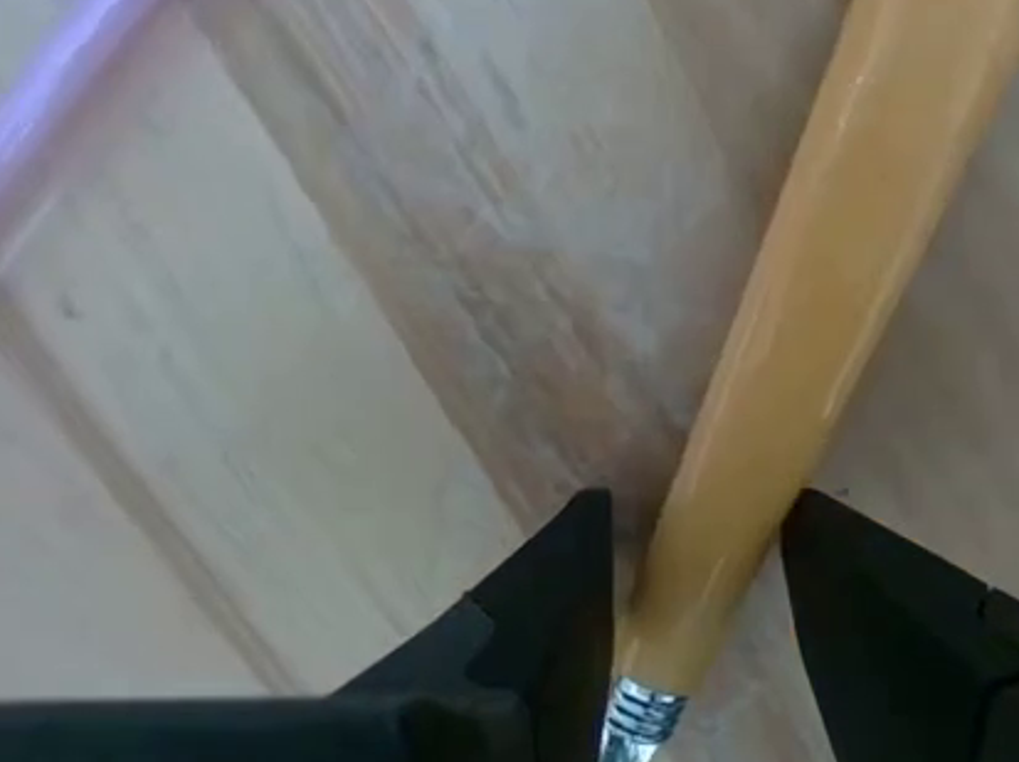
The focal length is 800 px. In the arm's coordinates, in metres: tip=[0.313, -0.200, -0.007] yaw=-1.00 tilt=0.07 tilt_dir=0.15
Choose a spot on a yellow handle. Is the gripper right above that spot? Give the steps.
Yellow handle: at (810, 324)
Where the gripper would land: (693, 516)
Offset right in the image: about 0.012 m
Offset up in the image: about 0.028 m
Image right, in the arm's axes = (cos(yaw), sin(yaw)) = (cos(-1.00), sin(-1.00)) = (0.540, -0.841)
Image up, in the arm's axes = (-sin(yaw), cos(yaw)) = (0.841, 0.540)
Move = offset right * image right + offset up * image up = 0.012 * (0.540, -0.841) + 0.028 * (0.841, 0.540) = (0.030, 0.005) m
New position = tip + move = (0.313, -0.200) + (0.030, 0.005) = (0.343, -0.195) m
Distance to move = sqrt(0.030^2 + 0.005^2) = 0.030 m
Lined up (within 0.02 m)? 0.030 >= 0.02, so no
